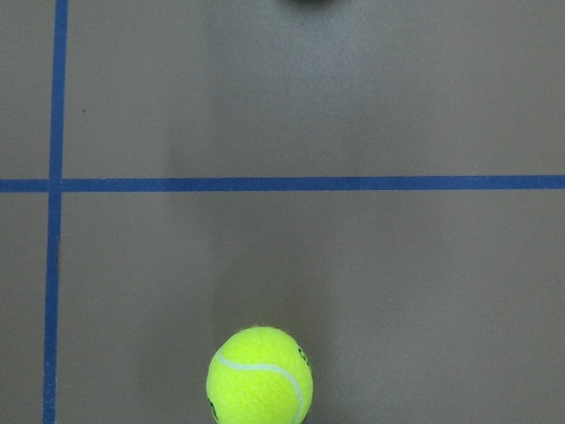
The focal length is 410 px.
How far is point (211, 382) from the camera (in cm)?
24.8
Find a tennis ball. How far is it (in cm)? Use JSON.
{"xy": [259, 375], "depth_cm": 24.1}
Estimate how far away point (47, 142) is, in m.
0.314
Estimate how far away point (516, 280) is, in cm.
29.7
